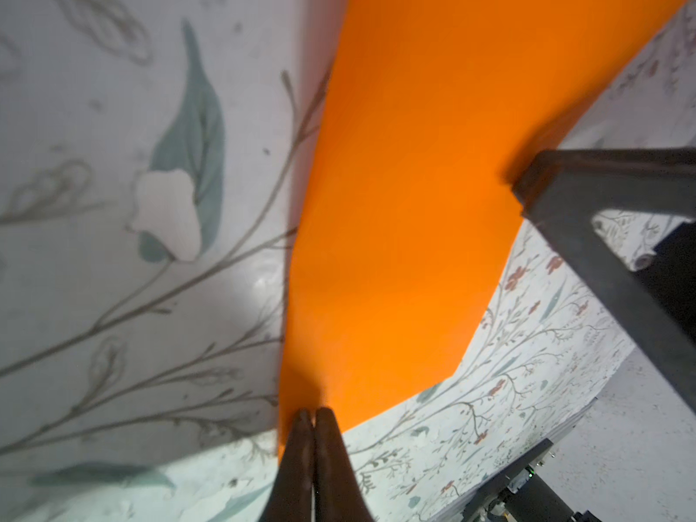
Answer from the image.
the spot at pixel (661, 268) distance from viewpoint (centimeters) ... 9.3
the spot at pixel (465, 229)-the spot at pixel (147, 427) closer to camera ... spot at pixel (147, 427)
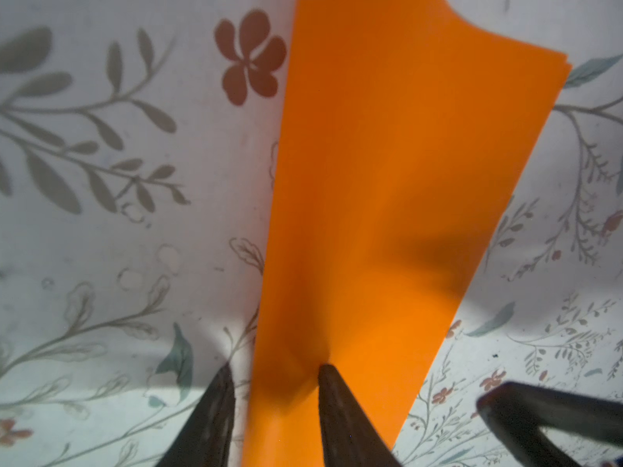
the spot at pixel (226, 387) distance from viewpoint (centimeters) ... 8.0
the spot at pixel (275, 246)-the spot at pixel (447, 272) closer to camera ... spot at pixel (275, 246)
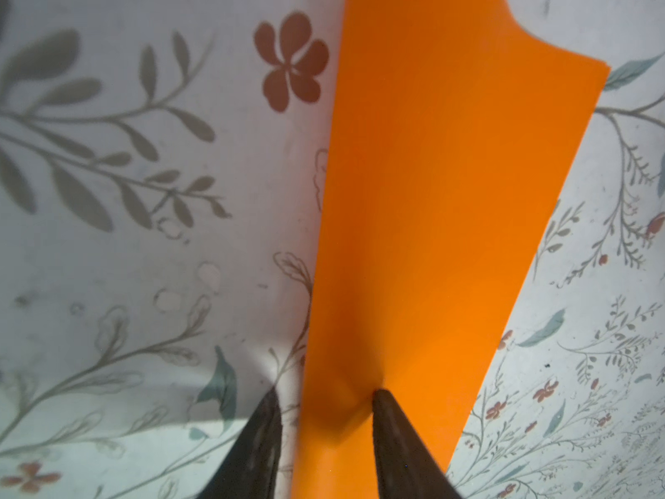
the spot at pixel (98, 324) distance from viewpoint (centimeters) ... 6.7
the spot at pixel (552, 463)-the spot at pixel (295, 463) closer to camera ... spot at pixel (295, 463)
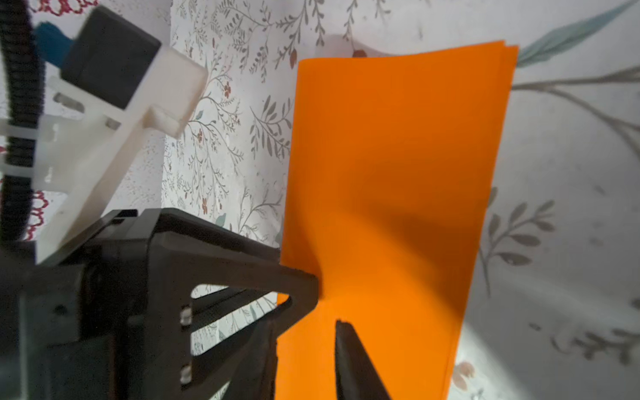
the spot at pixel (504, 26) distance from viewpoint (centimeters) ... 8.5
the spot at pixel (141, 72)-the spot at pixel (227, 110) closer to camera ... spot at pixel (141, 72)
